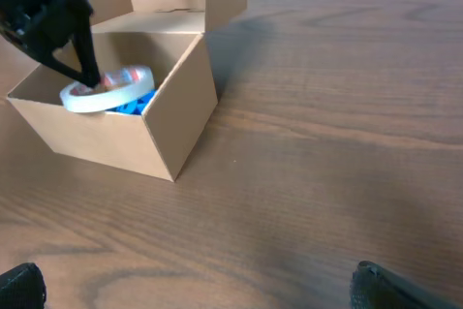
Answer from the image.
Suppose a toy car drives from the tape roll straight to the photo's right side. Does it have to cross the middle of the photo?
yes
Should a stitched panorama frame go on the right or left edge to reveal more space on the side of the gripper opposite the tape roll?
right
In standard image coordinates, is the x value of the box at [146, 30] less than half the image width?
yes
